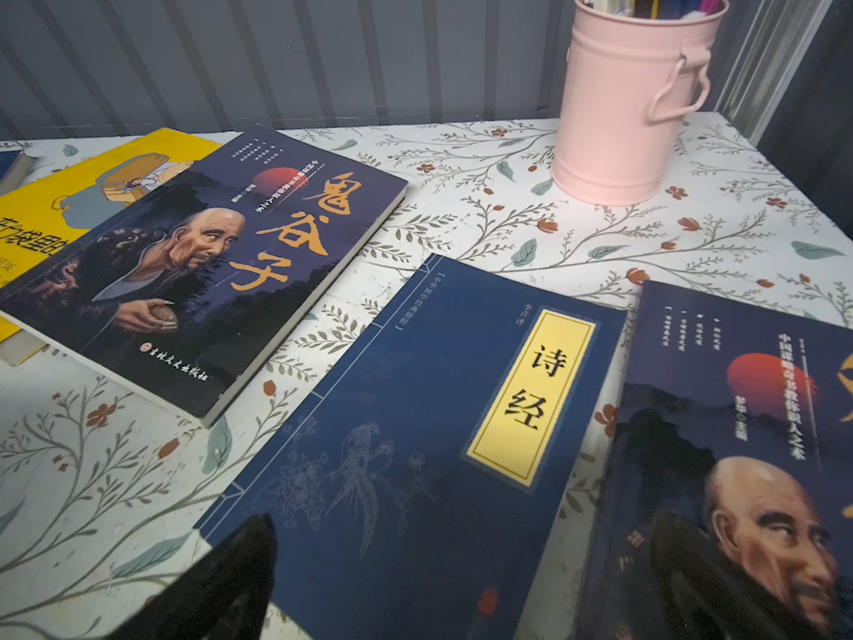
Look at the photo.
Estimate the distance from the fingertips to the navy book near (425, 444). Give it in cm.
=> That's about 8.6 cm.
